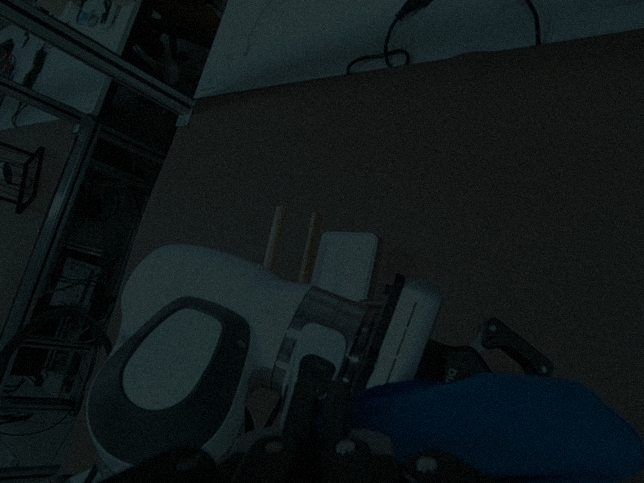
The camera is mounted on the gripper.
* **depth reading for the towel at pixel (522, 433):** 15.5 centimetres
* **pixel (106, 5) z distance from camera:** 218.2 centimetres
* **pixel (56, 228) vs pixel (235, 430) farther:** pixel (56, 228)
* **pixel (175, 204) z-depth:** 115.4 centimetres
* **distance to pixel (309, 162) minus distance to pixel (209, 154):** -23.6 centimetres
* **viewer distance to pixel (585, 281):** 51.8 centimetres
